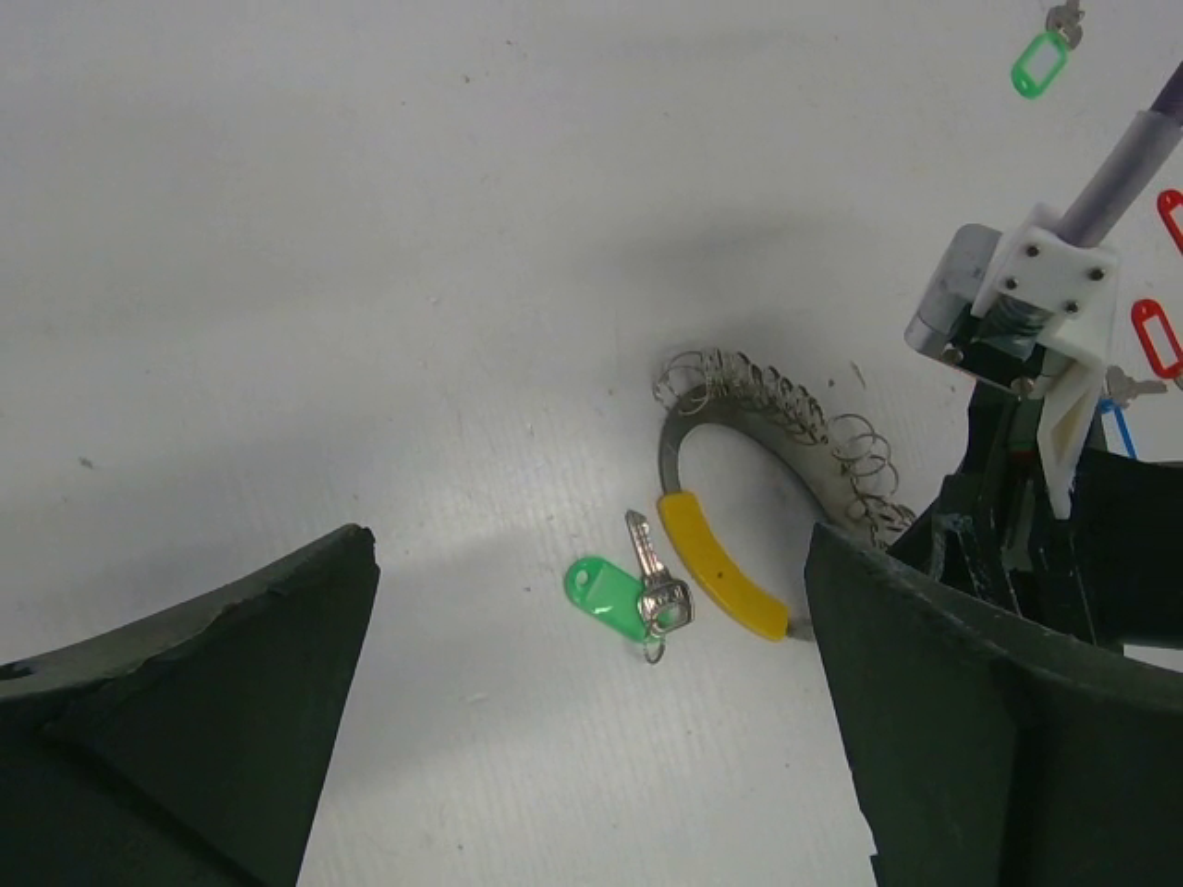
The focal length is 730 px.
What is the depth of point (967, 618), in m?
0.094
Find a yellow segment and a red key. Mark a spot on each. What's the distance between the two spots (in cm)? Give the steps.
Yellow segment: at (745, 601), depth ~ 31.3 cm
Red key: at (1148, 315), depth ~ 41.1 cm
Difference across the image ~ 29.1 cm
Depth difference = 41.1 - 31.3 = 9.8 cm
Total distance = sqrt(difference across the image**2 + depth difference**2) = sqrt(29.1**2 + 9.8**2) = 30.7 cm
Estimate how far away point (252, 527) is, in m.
0.260
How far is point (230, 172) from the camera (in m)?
0.270
